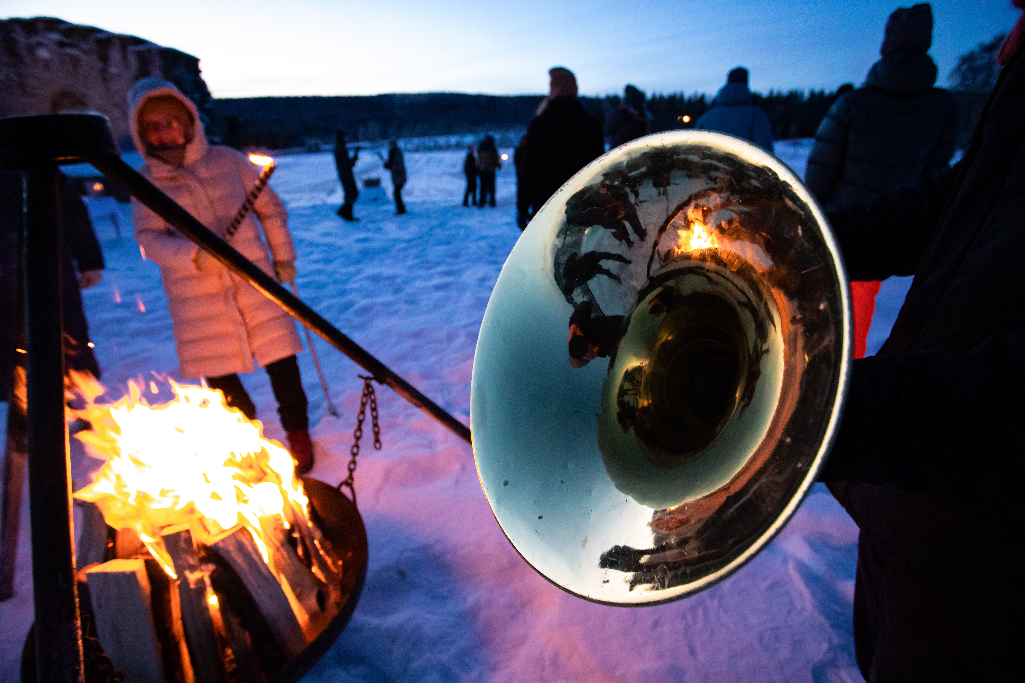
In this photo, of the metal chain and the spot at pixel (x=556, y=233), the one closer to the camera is the spot at pixel (x=556, y=233).
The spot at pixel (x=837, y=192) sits 135 centimeters from the camera.
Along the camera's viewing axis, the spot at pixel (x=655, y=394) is 62 centimeters out.
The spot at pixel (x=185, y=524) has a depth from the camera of 74 centimeters.
